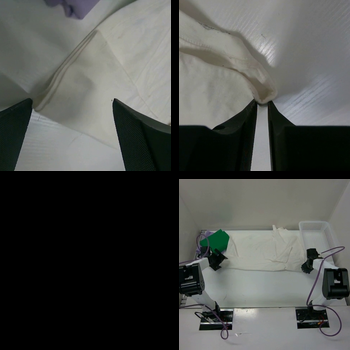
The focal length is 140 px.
Which way is the folded hem at (58, 77) from the fingertips, left or right, and how far?
Left 15 millimeters.
Which way is the lavender t-shirt at (73, 5) from the fingertips, left or right, and how far?
Right 3 millimeters.
Find the depth of the lavender t-shirt at (73, 5).
Options: 52 millimeters | 79 millimeters | 119 millimeters | 35 millimeters
119 millimeters
